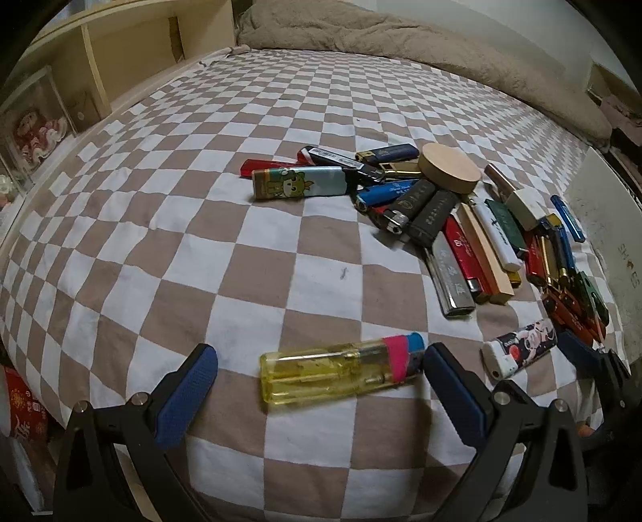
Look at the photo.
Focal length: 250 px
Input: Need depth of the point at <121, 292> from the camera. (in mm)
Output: 120 mm
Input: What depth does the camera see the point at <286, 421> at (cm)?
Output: 9.7 cm
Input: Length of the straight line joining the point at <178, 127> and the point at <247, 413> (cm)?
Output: 33.8 cm
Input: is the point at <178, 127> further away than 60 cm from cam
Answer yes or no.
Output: no
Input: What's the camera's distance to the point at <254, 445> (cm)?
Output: 9.0 cm
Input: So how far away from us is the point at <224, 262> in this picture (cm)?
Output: 14.0 cm
